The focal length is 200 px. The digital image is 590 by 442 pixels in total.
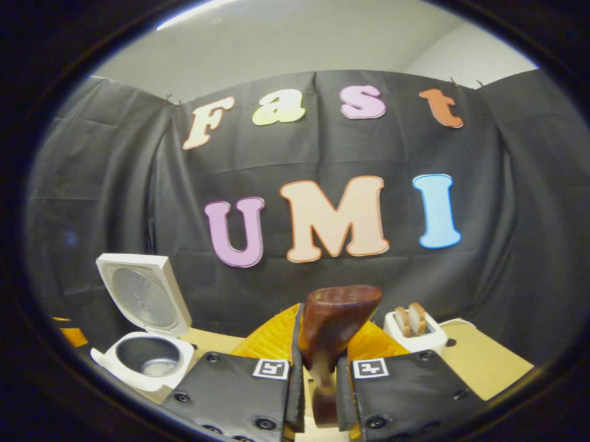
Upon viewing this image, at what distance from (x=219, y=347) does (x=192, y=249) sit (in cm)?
45.3

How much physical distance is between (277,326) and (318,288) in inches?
24.01

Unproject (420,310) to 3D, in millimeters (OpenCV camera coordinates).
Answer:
(305, 256, 368)

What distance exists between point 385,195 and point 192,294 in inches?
35.56

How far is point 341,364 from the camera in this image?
2.43 inches

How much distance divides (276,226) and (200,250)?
1.151 ft

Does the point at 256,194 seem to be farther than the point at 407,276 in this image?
Yes

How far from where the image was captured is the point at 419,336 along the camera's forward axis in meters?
0.314

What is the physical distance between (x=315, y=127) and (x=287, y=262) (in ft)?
1.997

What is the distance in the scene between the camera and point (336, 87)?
723 mm

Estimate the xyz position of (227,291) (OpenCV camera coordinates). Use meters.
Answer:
(-0.283, 0.320, 0.727)

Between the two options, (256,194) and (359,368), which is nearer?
(359,368)

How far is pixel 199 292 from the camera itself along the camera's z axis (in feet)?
2.372

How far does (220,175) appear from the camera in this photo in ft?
2.519

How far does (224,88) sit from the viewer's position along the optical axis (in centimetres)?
82.5

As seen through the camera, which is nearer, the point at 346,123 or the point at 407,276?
the point at 407,276

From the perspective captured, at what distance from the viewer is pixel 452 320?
47.6cm

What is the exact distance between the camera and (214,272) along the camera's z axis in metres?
0.735

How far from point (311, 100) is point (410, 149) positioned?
1.620 feet

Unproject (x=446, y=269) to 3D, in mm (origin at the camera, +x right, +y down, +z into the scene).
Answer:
(542, 199, 538)

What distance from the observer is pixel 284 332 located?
0.092 m
